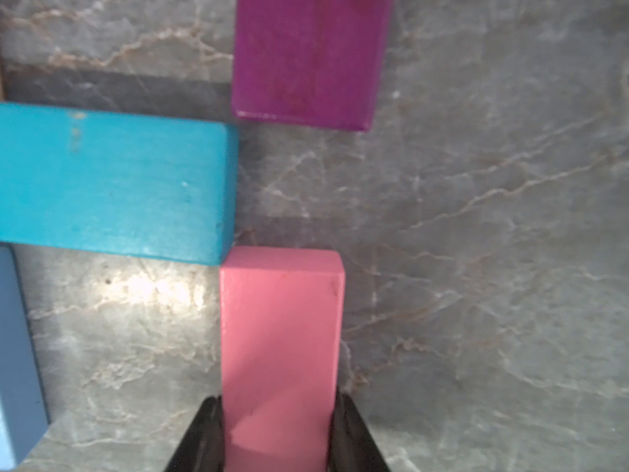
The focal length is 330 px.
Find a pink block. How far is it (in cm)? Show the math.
Location: (280, 286)
Opposite edges: (221, 362), (337, 370)
Apparent span = √((337 - 221)² + (370 - 362)²) = 116 px
Physical span ≈ 2.8 cm
Depth = focal length · physical span / apparent span = 330 · 2.8 / 116 = 8.0 cm
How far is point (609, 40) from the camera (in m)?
0.072
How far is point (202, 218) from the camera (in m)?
0.074
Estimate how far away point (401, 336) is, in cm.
9.3
